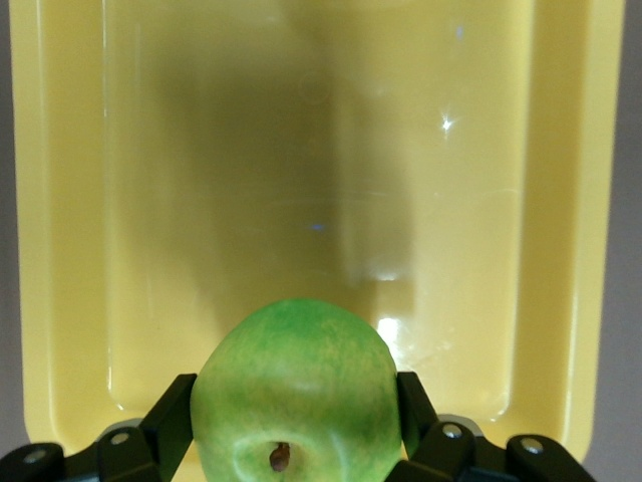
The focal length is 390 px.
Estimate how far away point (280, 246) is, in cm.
19.8
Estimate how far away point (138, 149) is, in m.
0.20
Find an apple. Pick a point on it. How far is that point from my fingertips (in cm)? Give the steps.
Where the fingertips would meet: at (297, 384), depth ≈ 16.4 cm
Apple: at (293, 402), depth ≈ 11.9 cm
Ahead = object depth − fingertip depth = 11.9 − 16.4 = -4.5 cm
Right of the fingertips ≈ 0.2 cm
Down from the fingertips ≈ -1.1 cm
Straight-line distance = √(ahead² + right² + down²) = √((-4.5)² + 0.2² + (-1.1)²) = 4.6 cm
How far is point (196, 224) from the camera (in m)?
0.20
